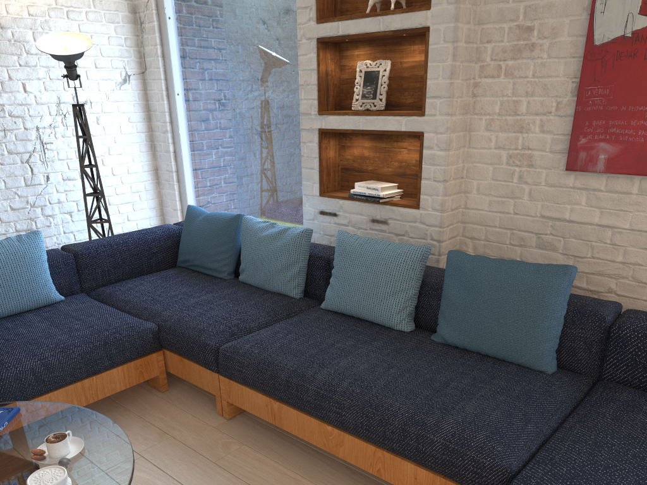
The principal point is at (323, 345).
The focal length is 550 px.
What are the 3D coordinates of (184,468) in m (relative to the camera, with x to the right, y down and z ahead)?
(-0.59, 0.52, 2.34)

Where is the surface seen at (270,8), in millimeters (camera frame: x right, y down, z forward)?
(-322, -2053, 3358)

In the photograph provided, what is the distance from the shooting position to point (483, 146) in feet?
8.74

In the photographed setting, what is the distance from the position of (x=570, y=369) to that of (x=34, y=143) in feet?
12.1

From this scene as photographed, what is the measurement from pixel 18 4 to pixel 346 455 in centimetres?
356

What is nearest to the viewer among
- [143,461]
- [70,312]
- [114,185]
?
[143,461]

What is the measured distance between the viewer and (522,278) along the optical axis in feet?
7.09

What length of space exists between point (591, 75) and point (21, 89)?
3441 millimetres

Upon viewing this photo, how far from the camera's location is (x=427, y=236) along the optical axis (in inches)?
111

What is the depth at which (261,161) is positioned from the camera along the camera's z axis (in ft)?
12.5

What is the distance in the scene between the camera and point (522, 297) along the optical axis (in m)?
2.15

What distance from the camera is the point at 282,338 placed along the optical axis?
2514 millimetres

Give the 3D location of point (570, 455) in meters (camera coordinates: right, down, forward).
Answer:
(0.76, 0.34, 1.69)

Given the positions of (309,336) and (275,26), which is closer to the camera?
(309,336)

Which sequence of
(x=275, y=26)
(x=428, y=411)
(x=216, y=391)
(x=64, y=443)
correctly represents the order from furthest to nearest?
1. (x=275, y=26)
2. (x=216, y=391)
3. (x=428, y=411)
4. (x=64, y=443)

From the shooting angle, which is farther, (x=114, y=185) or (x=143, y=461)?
(x=114, y=185)

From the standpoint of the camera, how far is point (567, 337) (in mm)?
2201

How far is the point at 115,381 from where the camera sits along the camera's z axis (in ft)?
8.86

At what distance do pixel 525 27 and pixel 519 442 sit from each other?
1.80m

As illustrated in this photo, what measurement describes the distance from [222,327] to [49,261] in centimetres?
119

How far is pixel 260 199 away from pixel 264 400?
2019mm

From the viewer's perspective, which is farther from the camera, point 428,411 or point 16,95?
point 16,95

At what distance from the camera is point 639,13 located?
6.80 ft
